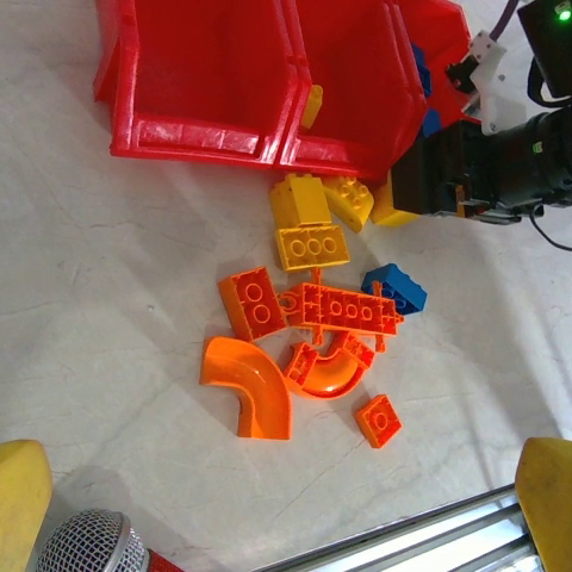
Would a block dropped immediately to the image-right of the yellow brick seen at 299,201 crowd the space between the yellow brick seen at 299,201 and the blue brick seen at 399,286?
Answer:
Yes
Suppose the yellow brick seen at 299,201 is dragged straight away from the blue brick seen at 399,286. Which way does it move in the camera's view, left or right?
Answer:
Left
